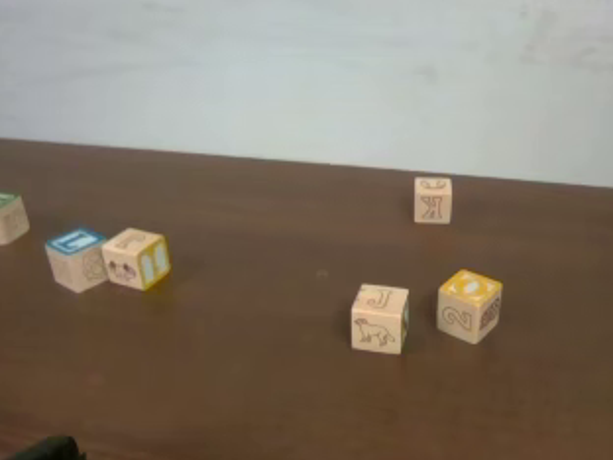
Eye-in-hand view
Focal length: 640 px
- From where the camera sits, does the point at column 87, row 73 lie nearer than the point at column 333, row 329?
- no
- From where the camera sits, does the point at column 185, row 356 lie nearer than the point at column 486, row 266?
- yes
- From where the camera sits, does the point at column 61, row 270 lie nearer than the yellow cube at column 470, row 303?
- no
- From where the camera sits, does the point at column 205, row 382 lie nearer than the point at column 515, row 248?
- yes
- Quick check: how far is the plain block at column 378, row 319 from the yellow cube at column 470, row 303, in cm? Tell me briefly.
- Around 5.8 cm.
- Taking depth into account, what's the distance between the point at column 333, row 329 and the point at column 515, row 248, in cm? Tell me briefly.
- That's roughly 17.5 cm.
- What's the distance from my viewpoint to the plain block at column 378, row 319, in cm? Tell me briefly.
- 37.5 cm.
